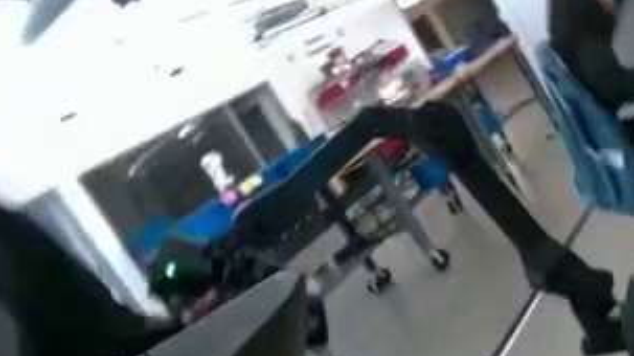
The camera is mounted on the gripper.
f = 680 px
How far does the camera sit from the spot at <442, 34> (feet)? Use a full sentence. In this image, the depth of the spot at <442, 34> is roughly 18.7 feet.
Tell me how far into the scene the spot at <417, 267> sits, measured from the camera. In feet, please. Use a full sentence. The z-distance from the camera to the spot at <417, 267> is 15.7 feet.
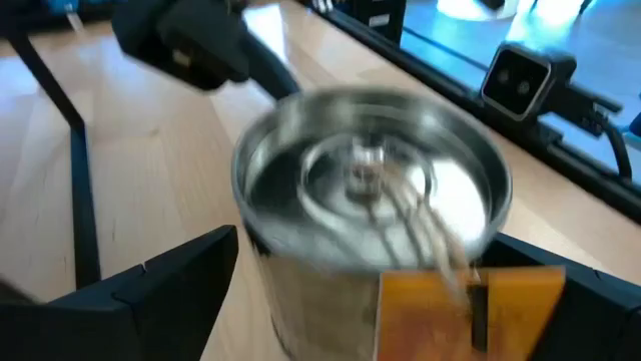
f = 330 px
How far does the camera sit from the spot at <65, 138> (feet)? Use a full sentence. In this image, the depth of the spot at <65, 138> is roughly 0.8 feet.
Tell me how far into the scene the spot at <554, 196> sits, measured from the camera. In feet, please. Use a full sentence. The z-distance from the camera to the spot at <554, 196> is 0.7 feet.
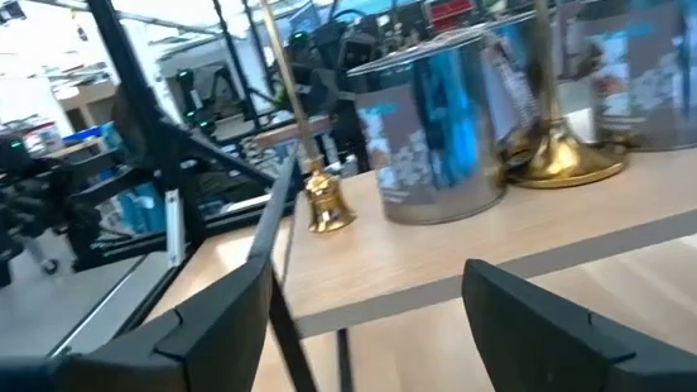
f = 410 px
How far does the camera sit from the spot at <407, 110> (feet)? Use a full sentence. In this image, the depth of the spot at <407, 110> is roughly 0.7 feet.
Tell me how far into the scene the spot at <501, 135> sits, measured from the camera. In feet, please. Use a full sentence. The z-distance from the camera to the spot at <501, 135> is 0.8 feet.
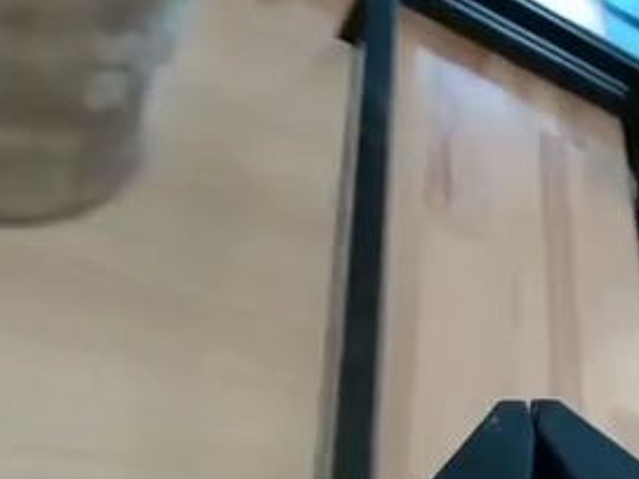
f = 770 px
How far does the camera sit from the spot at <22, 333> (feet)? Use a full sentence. In this image, the depth of the spot at <22, 333> is roughly 0.6 feet.
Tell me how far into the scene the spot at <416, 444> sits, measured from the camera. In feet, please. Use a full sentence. The z-distance from the camera to the spot at <416, 444> is 1.3 feet.
